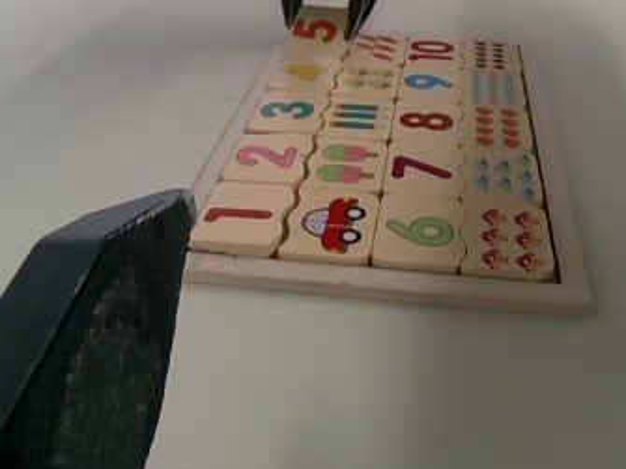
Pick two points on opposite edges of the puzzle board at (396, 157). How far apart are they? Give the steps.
Actual size: about 12.9 cm
Edges: (221, 142), (564, 172)
Apparent size = sqrt((564 - 221)^2 + (172 - 142)^2) = 344 px
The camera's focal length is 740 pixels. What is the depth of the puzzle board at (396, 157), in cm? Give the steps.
Distance from the camera = focal length * actual size / apparent size = 740 * 12.9 / 344 = 27.8 cm
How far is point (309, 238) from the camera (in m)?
0.23
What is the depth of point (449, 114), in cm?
30.4
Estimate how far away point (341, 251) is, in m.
0.23
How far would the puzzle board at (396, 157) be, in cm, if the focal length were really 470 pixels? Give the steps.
Distance from the camera = focal length * actual size / apparent size = 470 * 12.9 / 344 = 17.6 cm
